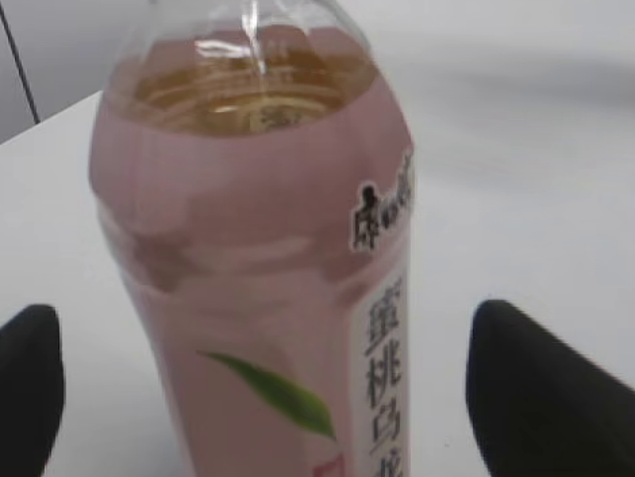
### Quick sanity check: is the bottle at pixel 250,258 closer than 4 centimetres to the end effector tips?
Yes

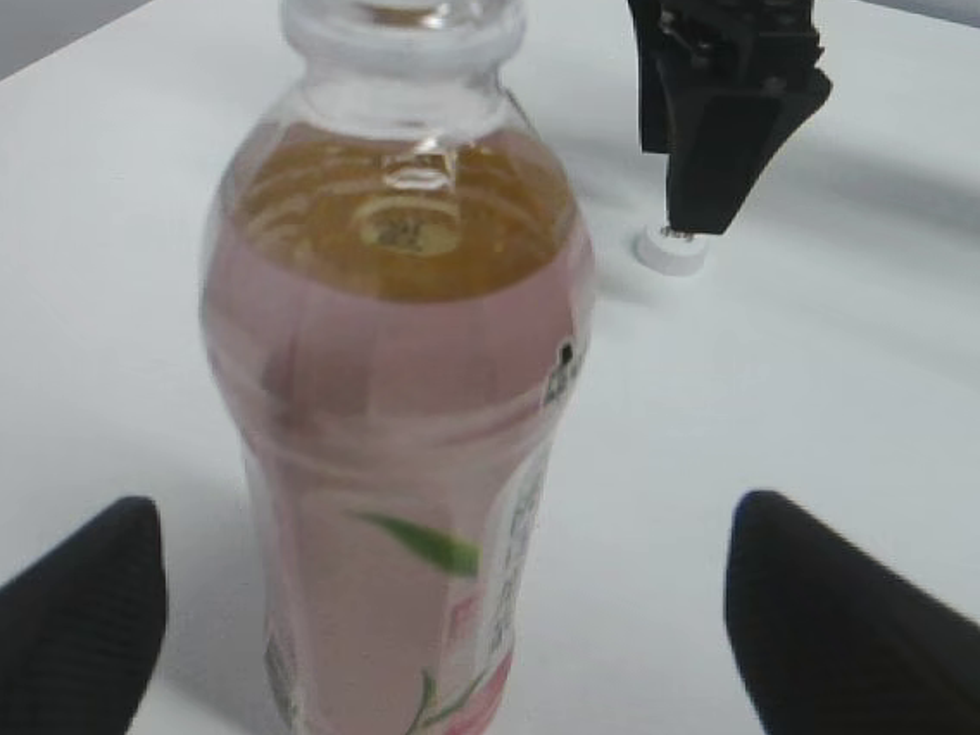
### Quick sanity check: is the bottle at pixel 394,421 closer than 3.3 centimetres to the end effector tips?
Yes

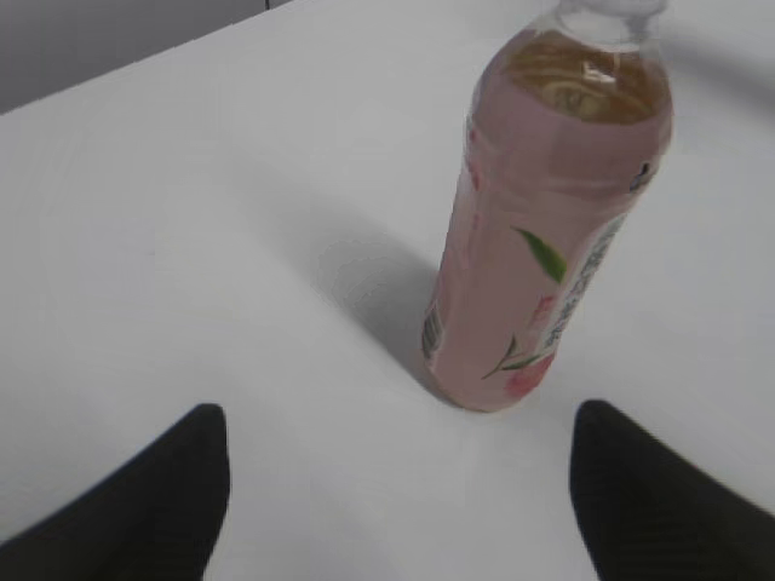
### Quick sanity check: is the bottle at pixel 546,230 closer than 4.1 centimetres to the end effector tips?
No

